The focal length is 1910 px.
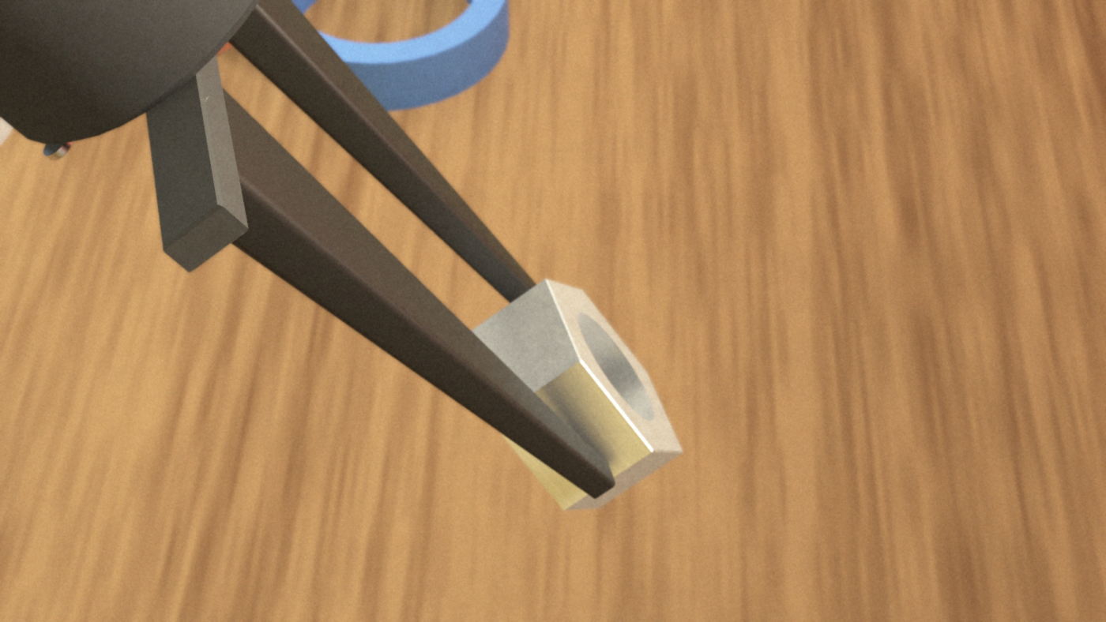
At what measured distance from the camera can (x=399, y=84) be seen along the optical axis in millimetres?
737

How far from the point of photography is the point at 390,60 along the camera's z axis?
730mm

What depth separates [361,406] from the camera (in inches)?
25.18

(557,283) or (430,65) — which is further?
(430,65)

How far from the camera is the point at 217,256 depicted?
691 mm

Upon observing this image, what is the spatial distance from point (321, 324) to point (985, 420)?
0.751 ft

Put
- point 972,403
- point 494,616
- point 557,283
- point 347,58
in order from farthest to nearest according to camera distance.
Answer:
1. point 347,58
2. point 972,403
3. point 494,616
4. point 557,283

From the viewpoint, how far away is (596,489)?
13.49 inches

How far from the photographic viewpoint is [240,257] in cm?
69.0

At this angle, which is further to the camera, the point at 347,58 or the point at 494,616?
the point at 347,58

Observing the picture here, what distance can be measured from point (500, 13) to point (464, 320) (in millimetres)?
149

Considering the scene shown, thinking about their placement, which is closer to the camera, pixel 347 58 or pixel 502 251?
pixel 502 251

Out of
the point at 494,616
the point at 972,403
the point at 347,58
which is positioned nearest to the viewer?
the point at 494,616

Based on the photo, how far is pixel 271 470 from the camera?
62.1cm

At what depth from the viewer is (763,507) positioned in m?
0.608

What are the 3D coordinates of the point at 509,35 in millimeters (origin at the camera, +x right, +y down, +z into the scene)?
(-18, -112, 777)

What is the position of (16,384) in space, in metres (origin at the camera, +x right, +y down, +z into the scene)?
(-0.182, 0.025, 0.648)

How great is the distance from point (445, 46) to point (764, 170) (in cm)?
13.2

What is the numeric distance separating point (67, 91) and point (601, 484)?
0.404ft

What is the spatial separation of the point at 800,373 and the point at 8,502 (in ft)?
0.867

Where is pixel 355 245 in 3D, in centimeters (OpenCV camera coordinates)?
(-3.0, -1.0, 28.9)

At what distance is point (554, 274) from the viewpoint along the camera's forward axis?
682mm

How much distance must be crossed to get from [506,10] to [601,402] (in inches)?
17.36
